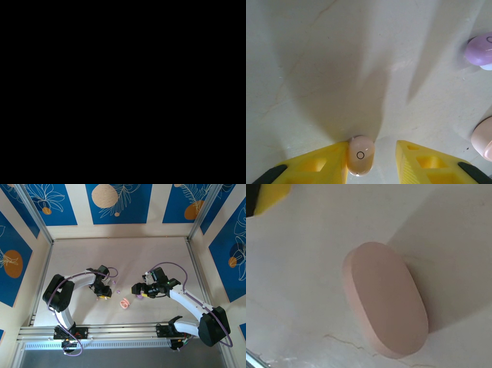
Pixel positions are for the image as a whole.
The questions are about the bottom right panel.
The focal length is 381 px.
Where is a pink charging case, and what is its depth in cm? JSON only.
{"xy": [386, 298], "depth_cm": 18.3}
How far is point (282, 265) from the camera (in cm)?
30.5
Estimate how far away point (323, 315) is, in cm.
28.0
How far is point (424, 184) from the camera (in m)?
0.201
